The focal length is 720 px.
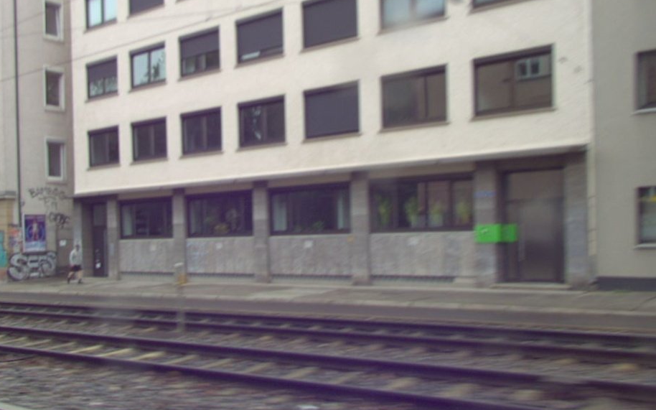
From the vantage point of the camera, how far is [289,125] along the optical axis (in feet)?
82.5

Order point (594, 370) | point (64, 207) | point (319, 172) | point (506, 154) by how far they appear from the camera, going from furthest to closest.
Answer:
point (64, 207), point (319, 172), point (506, 154), point (594, 370)

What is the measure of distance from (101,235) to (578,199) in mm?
20529

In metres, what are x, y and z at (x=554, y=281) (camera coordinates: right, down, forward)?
(6.17, 2.07, 20.65)

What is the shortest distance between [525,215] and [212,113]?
486 inches

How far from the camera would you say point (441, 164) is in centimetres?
2200

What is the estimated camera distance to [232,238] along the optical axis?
26494 mm

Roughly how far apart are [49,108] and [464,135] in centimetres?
2166

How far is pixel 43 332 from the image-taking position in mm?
11573

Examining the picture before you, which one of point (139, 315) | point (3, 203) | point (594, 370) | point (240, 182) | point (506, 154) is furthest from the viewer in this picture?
point (3, 203)

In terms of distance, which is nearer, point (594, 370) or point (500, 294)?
point (594, 370)

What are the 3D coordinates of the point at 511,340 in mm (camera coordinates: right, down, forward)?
(2377, 1743, 9718)

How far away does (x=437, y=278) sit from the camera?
22.0 m

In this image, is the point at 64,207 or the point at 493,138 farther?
the point at 64,207

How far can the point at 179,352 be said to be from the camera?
32.1ft

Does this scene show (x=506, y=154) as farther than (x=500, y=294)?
Yes

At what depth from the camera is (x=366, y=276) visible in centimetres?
2322

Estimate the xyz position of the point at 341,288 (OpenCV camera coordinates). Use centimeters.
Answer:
(38, 248, 2197)

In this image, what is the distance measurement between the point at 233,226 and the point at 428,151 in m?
8.43

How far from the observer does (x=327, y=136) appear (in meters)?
24.2

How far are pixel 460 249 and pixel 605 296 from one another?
4689 mm

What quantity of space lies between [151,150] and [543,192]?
15.2 m

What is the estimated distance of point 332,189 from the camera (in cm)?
2423
